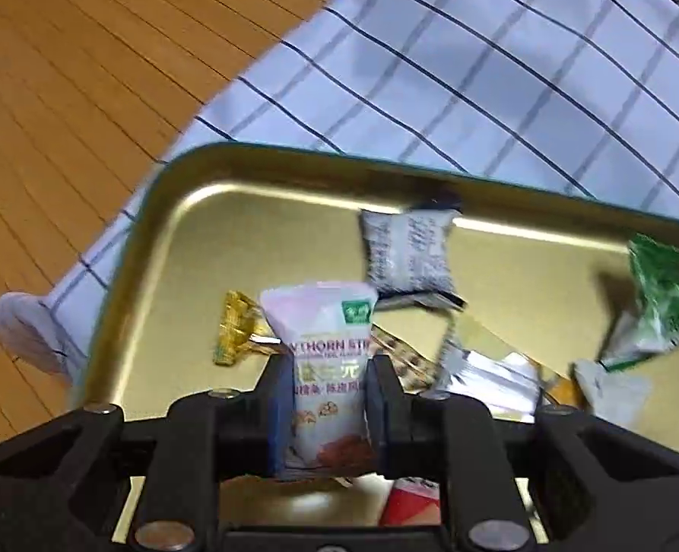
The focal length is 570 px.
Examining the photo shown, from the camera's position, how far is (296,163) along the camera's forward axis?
0.278 metres

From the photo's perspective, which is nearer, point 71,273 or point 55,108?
point 71,273

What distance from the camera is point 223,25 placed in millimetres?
738

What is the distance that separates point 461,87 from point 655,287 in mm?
154

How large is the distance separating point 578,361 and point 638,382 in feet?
0.108

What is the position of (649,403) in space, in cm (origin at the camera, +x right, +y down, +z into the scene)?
(15.8, 6.8, 25.5)

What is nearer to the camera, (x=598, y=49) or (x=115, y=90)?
(x=598, y=49)

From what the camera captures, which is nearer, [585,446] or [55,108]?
[585,446]

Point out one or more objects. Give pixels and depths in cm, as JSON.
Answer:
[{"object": "shallow tin tray", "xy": [176, 228], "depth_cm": 28.5}, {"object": "yellow candy", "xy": [235, 328], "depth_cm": 25.7}, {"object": "grey-white packet", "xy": [408, 252], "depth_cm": 26.0}, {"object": "pale pink hawthorn snack packet", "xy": [325, 350], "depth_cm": 14.7}, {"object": "green-and-white wrapper", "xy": [659, 308], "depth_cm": 24.7}]

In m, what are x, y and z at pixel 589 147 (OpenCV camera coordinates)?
(0.138, -0.069, 0.285)

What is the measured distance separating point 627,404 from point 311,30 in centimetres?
27.7

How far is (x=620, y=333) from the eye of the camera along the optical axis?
0.252m

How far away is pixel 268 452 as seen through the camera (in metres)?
0.099

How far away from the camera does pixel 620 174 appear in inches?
11.09

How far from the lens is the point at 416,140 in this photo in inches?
12.08

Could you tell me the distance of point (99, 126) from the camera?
678mm

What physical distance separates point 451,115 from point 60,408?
0.499 meters

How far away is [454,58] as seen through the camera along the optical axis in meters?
0.302
